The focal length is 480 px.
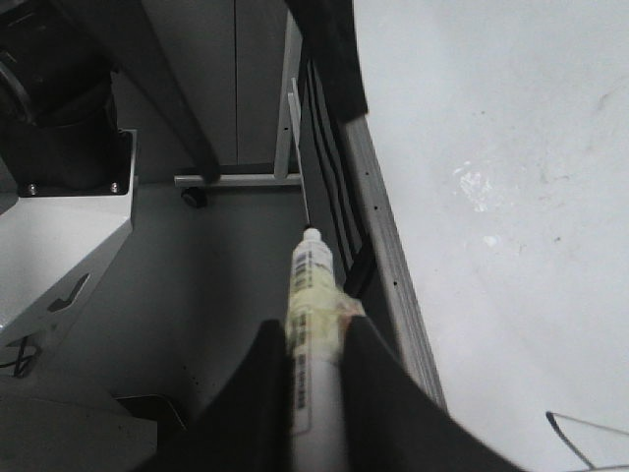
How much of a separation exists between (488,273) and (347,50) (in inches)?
7.46

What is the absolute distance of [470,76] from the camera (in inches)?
13.99

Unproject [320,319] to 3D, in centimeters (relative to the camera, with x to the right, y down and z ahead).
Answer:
(0.1, 2.1, 11.0)

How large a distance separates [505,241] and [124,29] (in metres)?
0.23

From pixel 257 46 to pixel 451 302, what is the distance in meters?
0.90

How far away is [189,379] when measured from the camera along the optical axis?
1.15 meters

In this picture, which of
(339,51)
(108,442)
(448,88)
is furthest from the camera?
(108,442)

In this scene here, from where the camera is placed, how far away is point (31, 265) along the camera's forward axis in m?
0.44

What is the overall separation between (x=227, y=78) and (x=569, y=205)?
99.5cm

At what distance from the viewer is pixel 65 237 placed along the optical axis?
17.36 inches

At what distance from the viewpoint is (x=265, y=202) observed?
1.46 metres

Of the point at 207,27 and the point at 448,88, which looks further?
the point at 207,27

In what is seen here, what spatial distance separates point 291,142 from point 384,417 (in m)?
1.25

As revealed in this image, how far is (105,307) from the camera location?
48.86 inches

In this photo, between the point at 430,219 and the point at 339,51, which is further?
the point at 430,219

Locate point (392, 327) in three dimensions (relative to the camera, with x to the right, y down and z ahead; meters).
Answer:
(0.048, 0.066, 0.310)

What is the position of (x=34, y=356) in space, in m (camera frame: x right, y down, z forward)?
(-0.290, 0.134, 0.497)

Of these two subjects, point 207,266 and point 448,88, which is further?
point 207,266

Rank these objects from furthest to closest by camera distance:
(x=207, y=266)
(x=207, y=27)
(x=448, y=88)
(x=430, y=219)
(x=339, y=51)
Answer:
(x=207, y=266) > (x=207, y=27) > (x=448, y=88) > (x=430, y=219) > (x=339, y=51)

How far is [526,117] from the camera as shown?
31.5 centimetres

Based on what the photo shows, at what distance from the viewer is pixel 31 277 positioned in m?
0.44

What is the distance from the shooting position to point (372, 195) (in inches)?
14.36

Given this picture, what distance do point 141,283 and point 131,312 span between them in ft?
0.27
